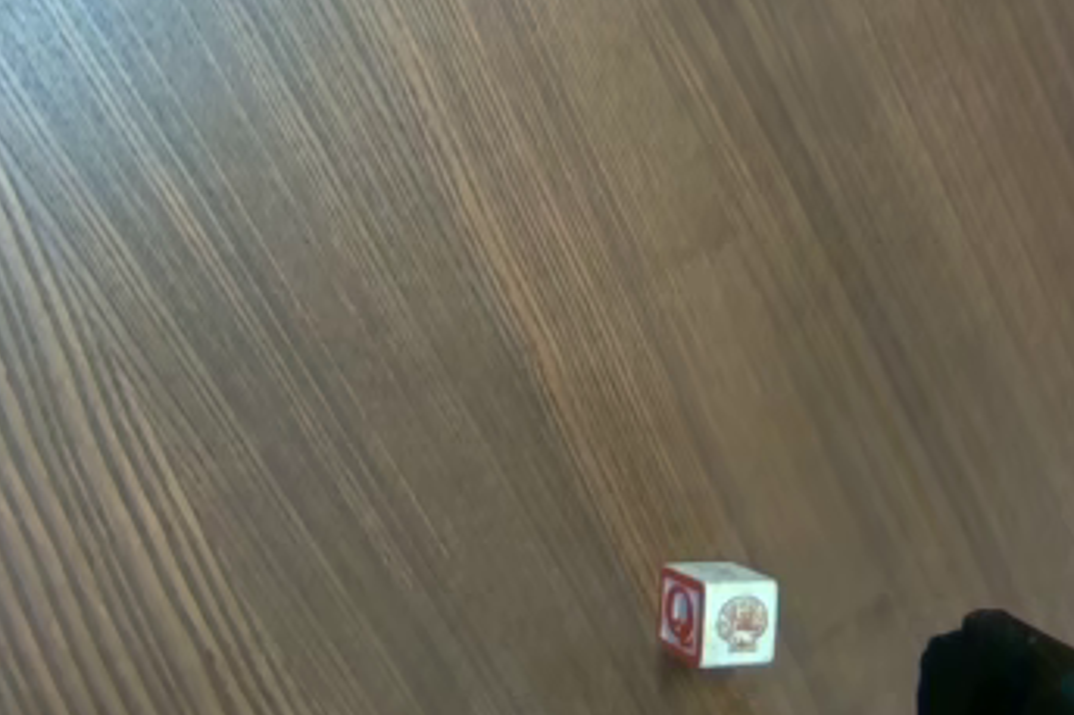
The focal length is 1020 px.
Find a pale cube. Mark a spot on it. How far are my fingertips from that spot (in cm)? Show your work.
Where the fingertips would meet: pixel (452, 667), depth ≈ 9.5 cm
Pale cube: pixel (716, 597), depth ≈ 35.0 cm
Ahead = object depth − fingertip depth = 35.0 − 9.5 = 25.5 cm
Right of the fingertips ≈ 8.9 cm
Down from the fingertips ≈ 6.6 cm
Total distance = √(ahead² + right² + down²) = √(25.5² + 8.9² + 6.6²) = 27.8 cm
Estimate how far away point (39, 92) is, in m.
0.30
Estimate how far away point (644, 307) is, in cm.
37.5
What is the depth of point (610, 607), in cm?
36.9
